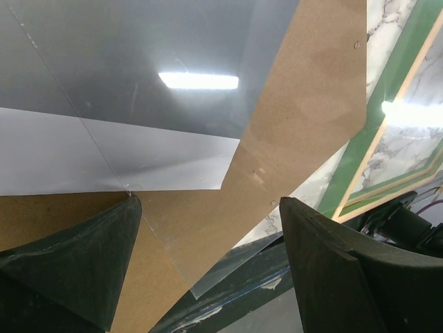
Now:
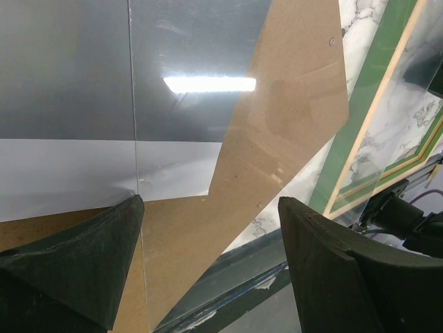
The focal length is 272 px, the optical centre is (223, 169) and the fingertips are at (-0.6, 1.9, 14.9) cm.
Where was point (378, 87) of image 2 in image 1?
[396, 93]
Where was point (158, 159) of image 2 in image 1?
[171, 148]
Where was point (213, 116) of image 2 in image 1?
[233, 112]
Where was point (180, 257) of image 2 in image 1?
[192, 247]
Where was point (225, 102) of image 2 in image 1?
[247, 98]
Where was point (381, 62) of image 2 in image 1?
[401, 68]
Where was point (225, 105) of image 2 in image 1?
[247, 101]
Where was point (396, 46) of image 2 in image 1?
[418, 53]
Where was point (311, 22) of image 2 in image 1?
[340, 23]
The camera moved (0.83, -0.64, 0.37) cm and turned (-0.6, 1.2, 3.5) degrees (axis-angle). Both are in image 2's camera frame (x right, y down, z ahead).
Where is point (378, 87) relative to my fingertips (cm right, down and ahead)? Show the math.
In image 1: (396, 93)
Lens distortion: small
With the camera's turn undone = (396, 93) rotated by (0.6, -1.2, -3.5) degrees = (384, 81)
Shift in x = 384 - 378 = 6 px, too small to triangulate
Estimated depth: about 22.3 cm
Right of the camera: about 12.9 cm
Down from the camera: about -6.8 cm
From the fingertips = (right, down, depth) - fingertips = (12.9, -6.8, 22.3) - (-0.6, 1.9, 14.9) = (13.5, -8.7, 7.4) cm
Is that point where the fingertips would close? no
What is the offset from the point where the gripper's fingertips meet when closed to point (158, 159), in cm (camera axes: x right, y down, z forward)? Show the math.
In image 1: (171, 148)
Lens distortion: small
With the camera's turn undone = (171, 148) rotated by (0.6, -1.2, -3.5) degrees = (164, 148)
Shift in y = 148 - 159 = -11 px
Pixels from centre = 148 - 169 = -21 px
Depth = (focal length * move down - pixels from centre * move ahead) / shift = (272 * (-0.64) - (-21) * 0.37) / (-11) = (-174.08 - (-7.77)) / (-11) = -166.31 / (-11) = 15.1 cm
Right of the camera = (x - centre x) * depth / focal length = (158 - 223) * 15.1 / 272 = -3.6 cm
Down from the camera = (y - centre y) * depth / focal length = (159 - 169) * 15.1 / 272 = -0.6 cm
From the fingertips = (right, down, depth) - fingertips = (-3.6, -0.6, 15.1) - (-0.6, 1.9, 14.9) = (-3.0, -2.5, 0.2) cm
Is that point where the fingertips would close? no
